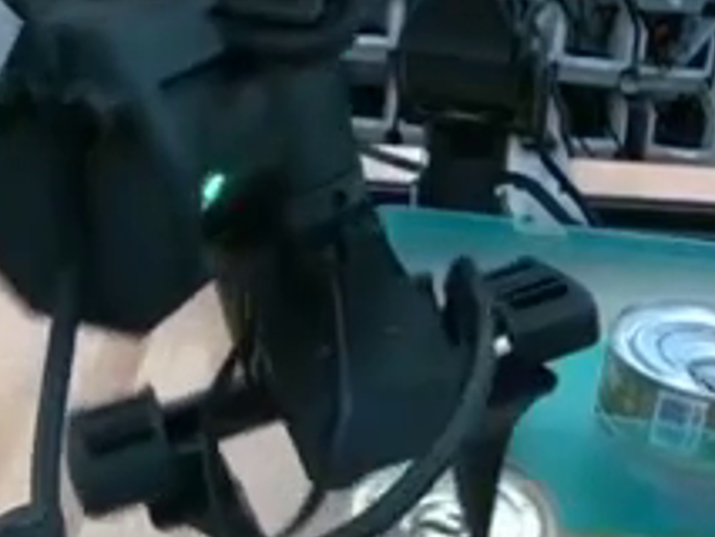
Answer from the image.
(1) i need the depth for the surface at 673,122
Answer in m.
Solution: 2.339 meters
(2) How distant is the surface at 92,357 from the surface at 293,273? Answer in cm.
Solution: 29.7 centimeters
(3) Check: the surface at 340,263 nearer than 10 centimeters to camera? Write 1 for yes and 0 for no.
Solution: 0
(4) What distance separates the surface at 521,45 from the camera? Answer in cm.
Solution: 62.8 centimeters
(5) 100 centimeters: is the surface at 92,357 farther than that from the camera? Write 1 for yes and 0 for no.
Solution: 0
